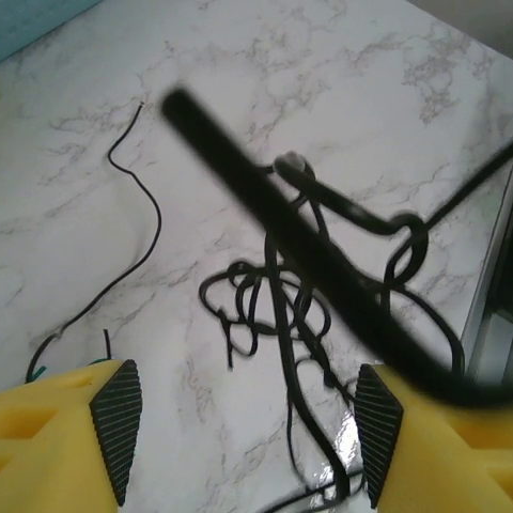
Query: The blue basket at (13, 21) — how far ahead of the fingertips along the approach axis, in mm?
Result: 307 millimetres
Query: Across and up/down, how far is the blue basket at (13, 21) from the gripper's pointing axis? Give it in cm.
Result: Left by 19.3 centimetres; up by 7.5 centimetres
